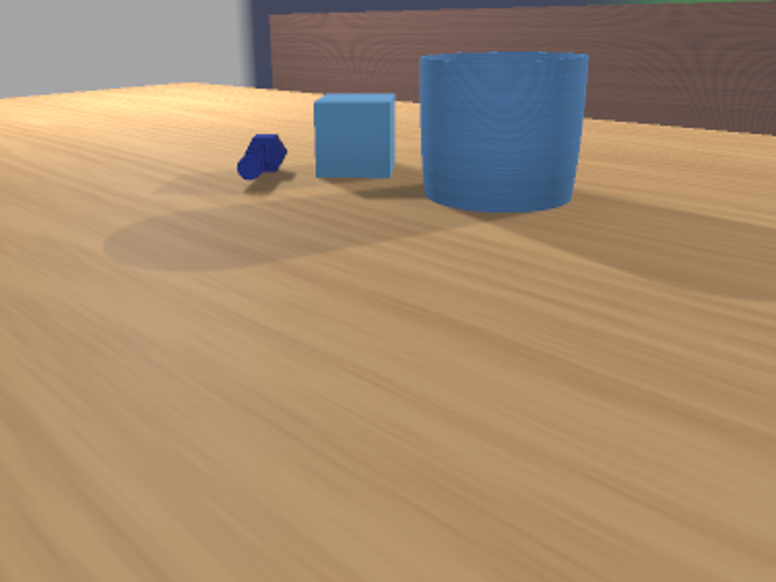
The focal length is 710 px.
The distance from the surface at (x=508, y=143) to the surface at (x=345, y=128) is 129 mm.
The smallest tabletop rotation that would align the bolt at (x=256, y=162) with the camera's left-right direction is 87°.
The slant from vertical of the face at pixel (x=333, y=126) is 0°.
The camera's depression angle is 22°.
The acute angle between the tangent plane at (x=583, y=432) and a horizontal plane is 0°.
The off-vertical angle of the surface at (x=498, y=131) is 2°.
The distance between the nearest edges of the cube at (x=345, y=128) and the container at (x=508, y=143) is 32 mm.
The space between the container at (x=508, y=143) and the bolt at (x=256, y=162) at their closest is 101 mm.
